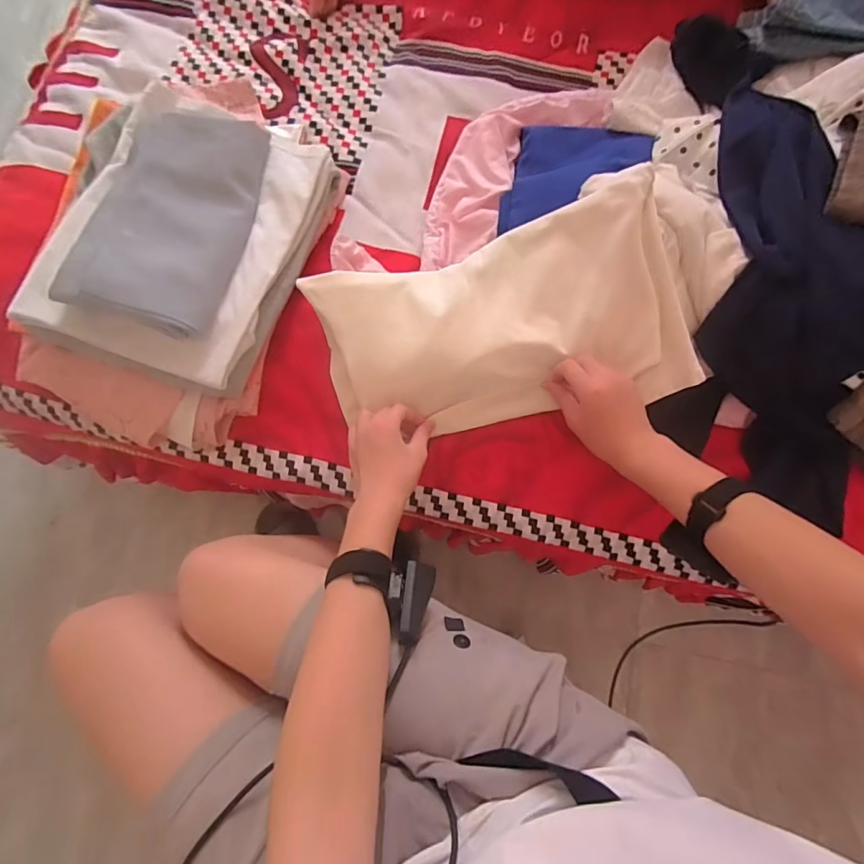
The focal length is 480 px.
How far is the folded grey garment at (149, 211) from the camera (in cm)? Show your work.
Edges: (220, 113), (131, 318)
True size ≈ 24.6 cm
Size in pixels = √((220 - 131)² + (318 - 113)²) = 223 px
Distance from the camera = focal length × true size / size in pixels = 480 × 24.6 / 223 = 53.0 cm
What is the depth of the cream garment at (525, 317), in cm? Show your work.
Edges: (335, 389), (675, 276)
True size ≈ 40.9 cm
Size in pixels = √((675 - 335)² + (389 - 276)²) = 358 px
Distance from the camera = focal length × true size / size in pixels = 480 × 40.9 / 358 = 54.8 cm
